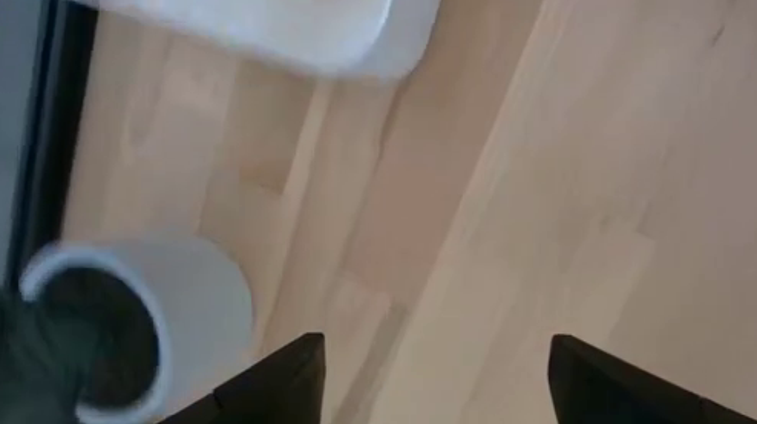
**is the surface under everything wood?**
Yes, it's a light wood surface with visible planks.

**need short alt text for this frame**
Blurry wrist-camera view of a light wood surface with a white plant pot at lower left, a white rounded object at the top and black gripper fingers at the bottom.

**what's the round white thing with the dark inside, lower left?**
a plant pot

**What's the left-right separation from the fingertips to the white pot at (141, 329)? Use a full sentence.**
The left-right offset of the white pot at (141, 329) with respect to the end effector is 0.131 metres to the left.

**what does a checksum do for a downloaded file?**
It lets you check that the file wasn't corrupted or changed along the way.

